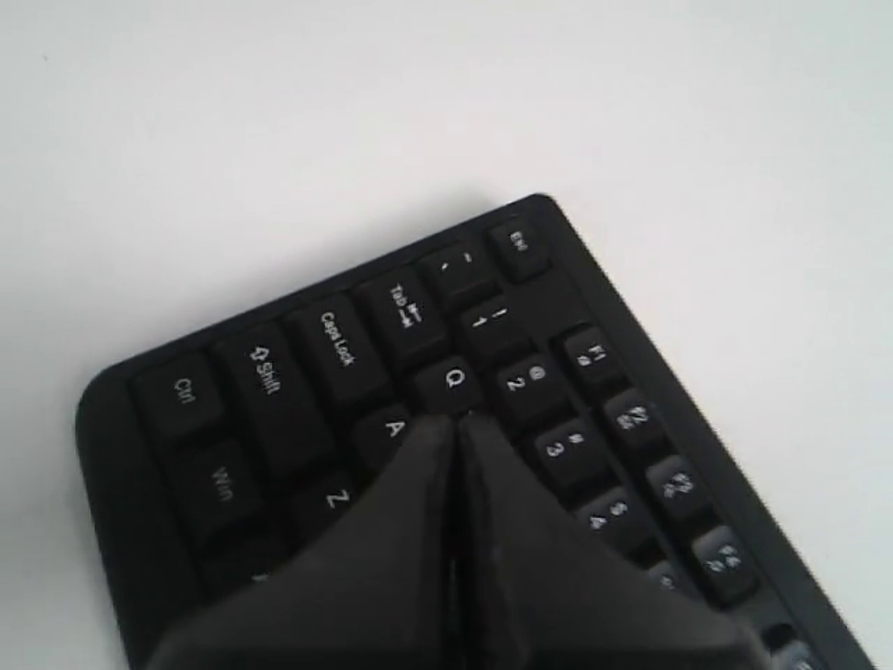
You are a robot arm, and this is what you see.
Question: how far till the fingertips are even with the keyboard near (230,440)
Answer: The remaining forward travel before the fingers are even with the keyboard near (230,440) is 4.0 cm.

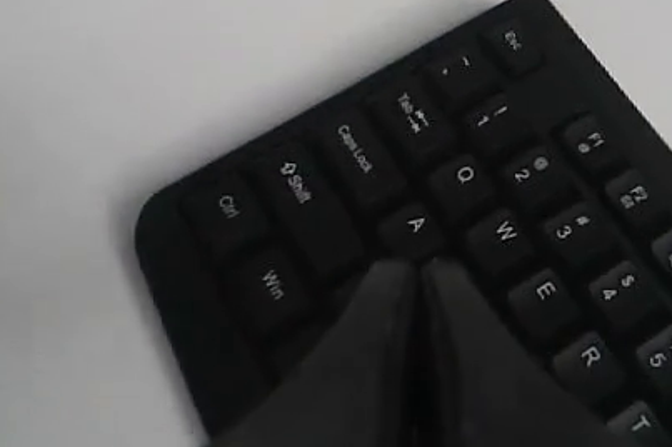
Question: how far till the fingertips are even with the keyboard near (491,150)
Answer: The remaining forward travel before the fingers are even with the keyboard near (491,150) is 11.1 cm.

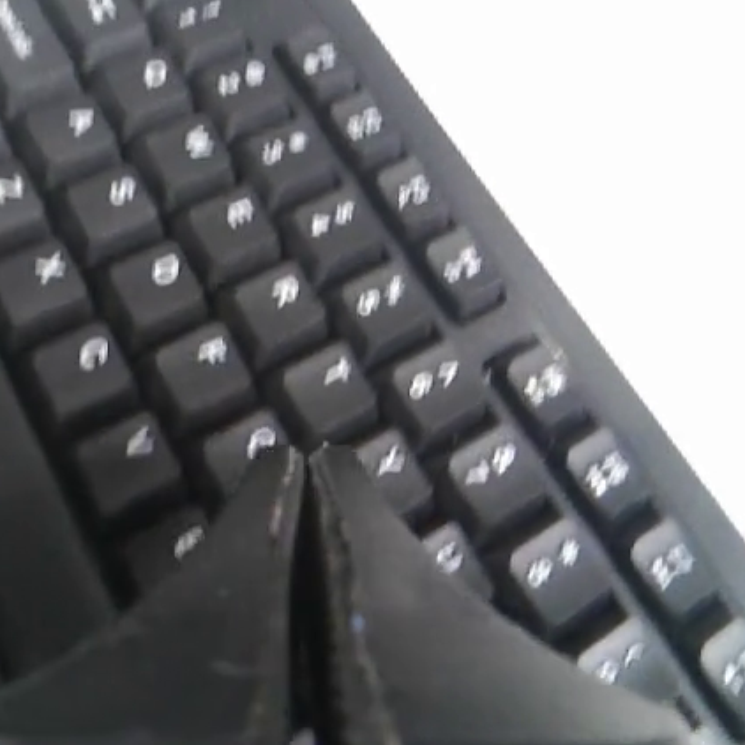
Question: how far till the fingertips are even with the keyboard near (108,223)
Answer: The remaining forward travel before the fingers are even with the keyboard near (108,223) is 6.3 cm.

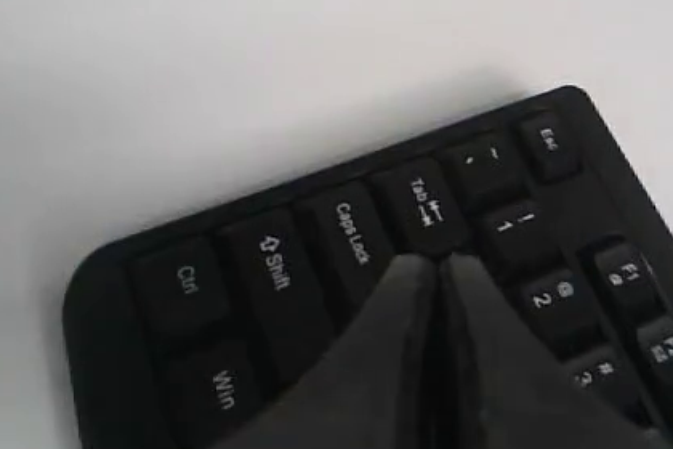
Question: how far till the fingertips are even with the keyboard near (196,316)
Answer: The remaining forward travel before the fingers are even with the keyboard near (196,316) is 4.6 cm.

